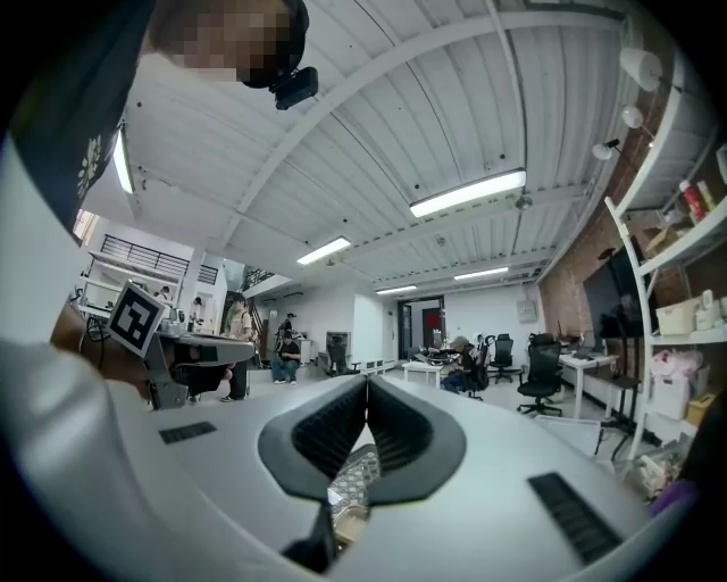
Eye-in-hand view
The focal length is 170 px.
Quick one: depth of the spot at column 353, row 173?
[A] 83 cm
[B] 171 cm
[B]
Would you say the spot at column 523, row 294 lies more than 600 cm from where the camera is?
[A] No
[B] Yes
[A]
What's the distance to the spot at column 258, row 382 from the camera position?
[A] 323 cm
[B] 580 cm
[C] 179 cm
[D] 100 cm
[A]
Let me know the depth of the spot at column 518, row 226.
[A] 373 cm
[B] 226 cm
[B]
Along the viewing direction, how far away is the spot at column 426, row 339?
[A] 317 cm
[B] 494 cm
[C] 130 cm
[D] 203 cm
[B]
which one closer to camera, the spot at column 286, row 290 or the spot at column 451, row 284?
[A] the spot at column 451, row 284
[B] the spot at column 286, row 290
[A]
